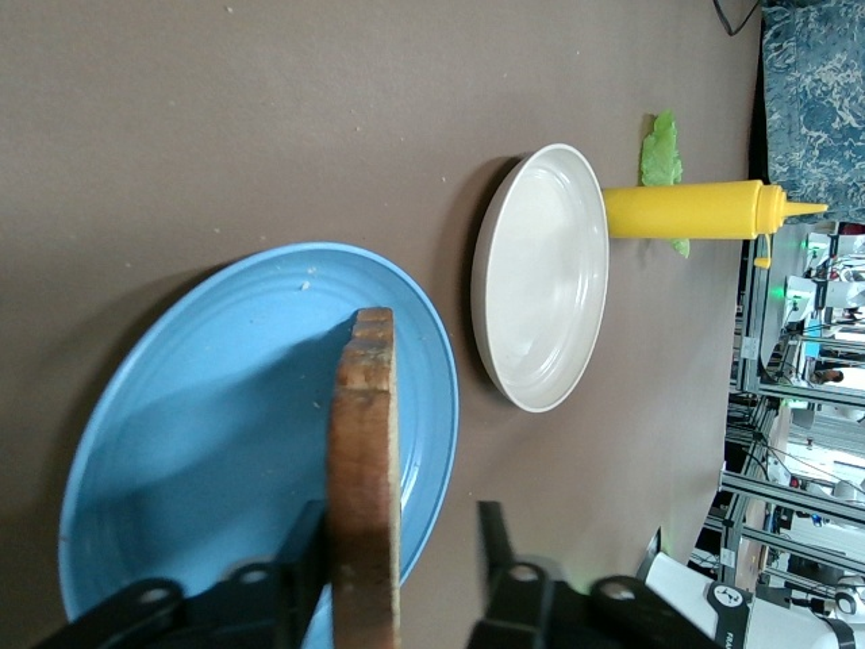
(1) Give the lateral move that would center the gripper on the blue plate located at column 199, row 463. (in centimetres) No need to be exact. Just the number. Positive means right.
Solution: -8
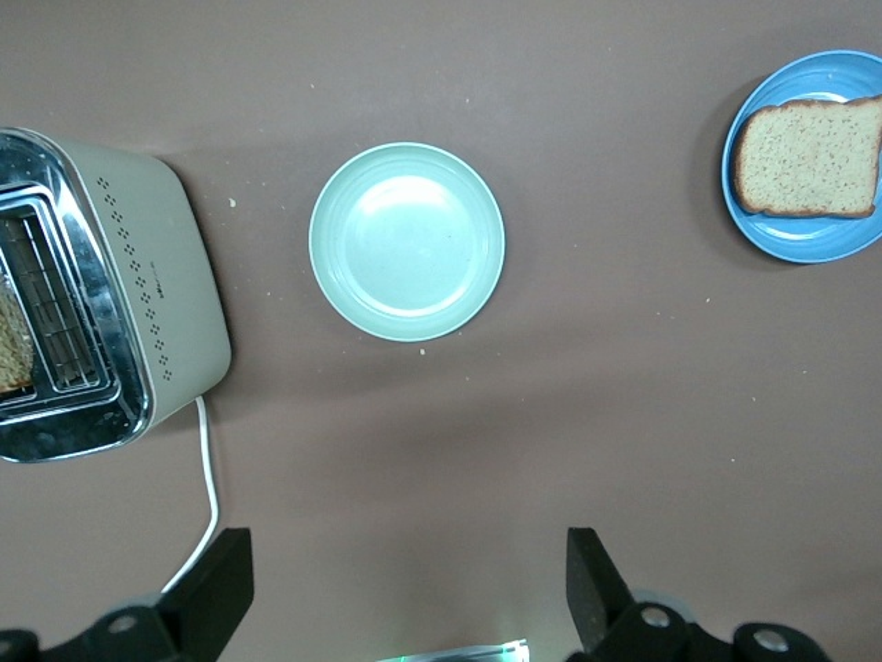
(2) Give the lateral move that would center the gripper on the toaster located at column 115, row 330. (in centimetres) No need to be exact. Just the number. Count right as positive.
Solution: -24
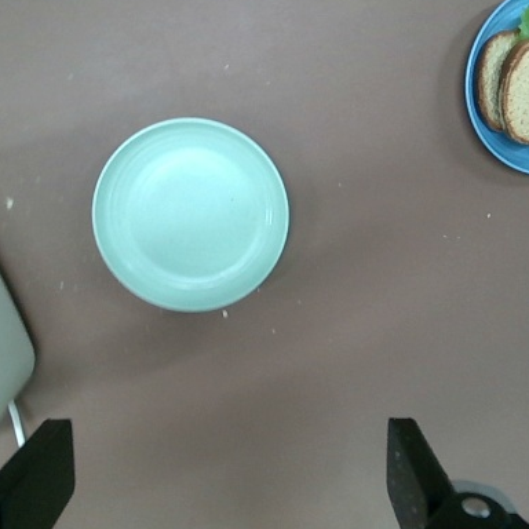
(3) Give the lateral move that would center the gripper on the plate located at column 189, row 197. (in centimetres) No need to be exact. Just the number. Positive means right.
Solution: -7
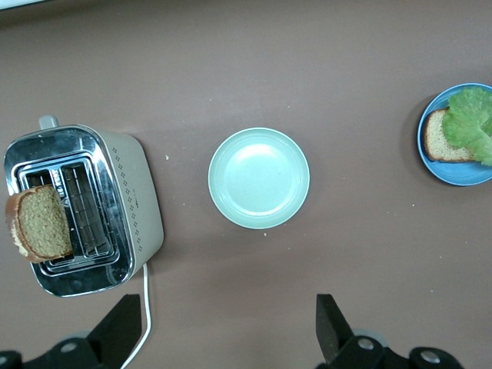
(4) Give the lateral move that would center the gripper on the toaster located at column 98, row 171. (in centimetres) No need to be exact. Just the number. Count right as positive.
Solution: -20
